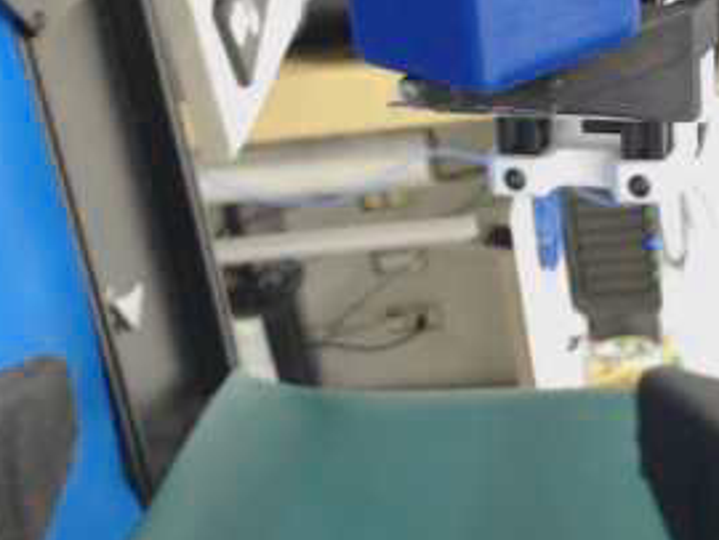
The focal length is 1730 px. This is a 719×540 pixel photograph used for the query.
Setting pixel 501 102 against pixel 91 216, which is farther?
pixel 91 216

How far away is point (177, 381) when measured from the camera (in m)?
0.966

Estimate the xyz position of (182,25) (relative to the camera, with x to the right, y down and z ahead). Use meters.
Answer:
(-0.120, -0.166, 1.181)

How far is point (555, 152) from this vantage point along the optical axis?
1.292 feet

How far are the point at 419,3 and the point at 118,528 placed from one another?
60.4 cm

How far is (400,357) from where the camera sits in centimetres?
338.1

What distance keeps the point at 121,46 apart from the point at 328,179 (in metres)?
1.882

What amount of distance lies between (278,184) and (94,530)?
6.539ft

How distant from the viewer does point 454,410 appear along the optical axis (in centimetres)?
99.7

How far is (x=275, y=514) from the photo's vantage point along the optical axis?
0.913 metres

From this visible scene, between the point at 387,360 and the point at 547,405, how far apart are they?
2401mm

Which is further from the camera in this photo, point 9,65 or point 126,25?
point 126,25

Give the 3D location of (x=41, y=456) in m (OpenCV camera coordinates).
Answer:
(-0.028, 0.016, 0.151)

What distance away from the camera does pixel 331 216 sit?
293.6 cm

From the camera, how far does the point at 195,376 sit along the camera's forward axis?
3.269 ft

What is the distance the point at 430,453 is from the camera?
3.132ft

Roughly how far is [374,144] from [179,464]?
6.215ft

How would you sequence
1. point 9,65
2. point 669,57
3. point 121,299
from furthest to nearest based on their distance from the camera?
point 121,299, point 9,65, point 669,57

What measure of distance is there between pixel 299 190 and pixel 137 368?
1.917 meters

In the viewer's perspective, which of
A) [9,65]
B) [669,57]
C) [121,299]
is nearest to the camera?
[669,57]

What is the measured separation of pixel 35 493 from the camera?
0.149 meters

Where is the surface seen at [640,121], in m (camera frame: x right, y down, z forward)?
(0.059, -0.031, 0.365)
